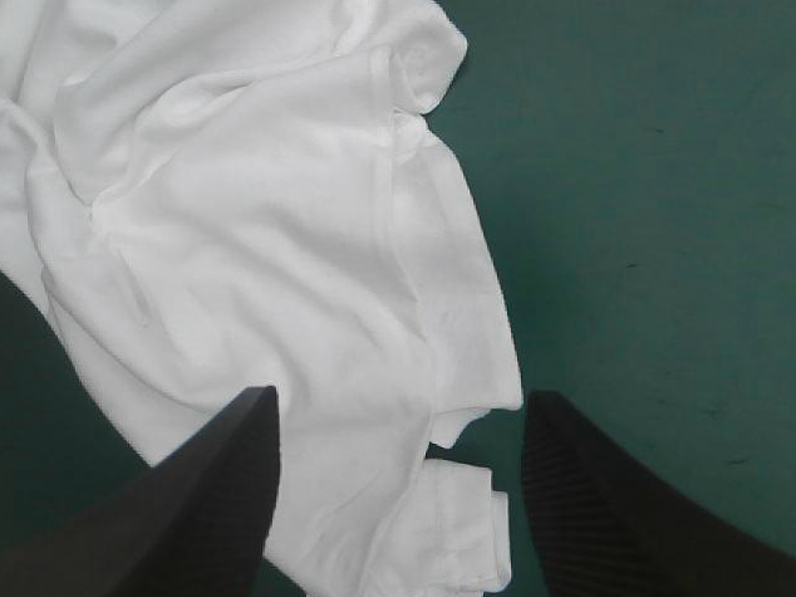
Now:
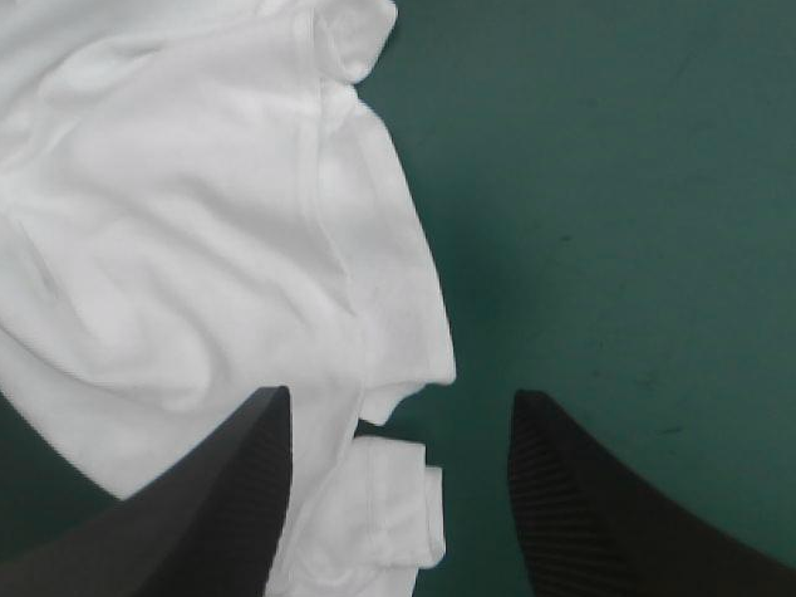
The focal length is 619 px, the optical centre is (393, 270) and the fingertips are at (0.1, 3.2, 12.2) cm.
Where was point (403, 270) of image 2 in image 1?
[471, 297]
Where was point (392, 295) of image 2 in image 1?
[460, 321]
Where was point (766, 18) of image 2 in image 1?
out of view
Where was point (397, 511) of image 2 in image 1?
[466, 534]
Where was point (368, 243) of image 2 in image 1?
[438, 271]
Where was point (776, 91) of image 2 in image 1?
out of view
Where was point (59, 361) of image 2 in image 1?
[155, 380]
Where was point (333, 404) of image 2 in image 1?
[404, 426]
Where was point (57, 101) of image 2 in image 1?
[152, 136]
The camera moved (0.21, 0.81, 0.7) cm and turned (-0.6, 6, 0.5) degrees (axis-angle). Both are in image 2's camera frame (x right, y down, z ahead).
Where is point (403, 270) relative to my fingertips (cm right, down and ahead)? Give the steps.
Same point in image 1: (471, 297)
Lens distortion: small
With the camera's turn undone = (471, 297) rotated by (0.6, -6, -0.5) degrees = (406, 290)
Shift in y = 290 − 270 = 20 px
Pixels from centre = 290 − 270 = 20 px
Depth = (focal length × move down − pixels from centre × move ahead) / shift = (619 × 0.81 − 20 × 0.7) / 20 = (501.39 − 14) / 20 = 487.39 / 20 = 24.4 cm
Right of the camera = (x − centre x) × depth / focal length = (403 − 393) × 24.4 / 619 = 0.4 cm
Down from the camera = (y − centre y) × depth / focal length = (270 − 270) × 24.4 / 619 = 0.0 cm
Offset = (right, down, depth) − fingertips = (0.4, 0.0, 24.4) − (0.1, 3.2, 12.2) = (0.3, -3.2, 12.2) cm
Between the fingers? no
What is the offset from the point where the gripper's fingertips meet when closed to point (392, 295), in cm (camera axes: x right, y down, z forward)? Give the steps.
Same point in image 1: (460, 321)
Lens distortion: small
With the camera's turn undone = (460, 321) rotated by (0.6, -6, -0.5) degrees = (395, 314)
Shift in y = 314 − 295 = 19 px
Pixels from centre = 314 − 270 = 44 px
Depth = (focal length × move down − pixels from centre × move ahead) / shift = (619 × 0.81 − 44 × 0.7) / 19 = (501.39 − 30.8) / 19 = 470.59 / 19 = 24.8 cm
Right of the camera = (x − centre x) × depth / focal length = (392 − 393) × 24.8 / 619 = 0.0 cm
Down from the camera = (y − centre y) × depth / focal length = (295 − 270) × 24.8 / 619 = 1.0 cm
Offset = (right, down, depth) − fingertips = (0.0, 1.0, 24.8) − (0.1, 3.2, 12.2) = (-0.1, -2.2, 12.6) cm
Between the fingers? no
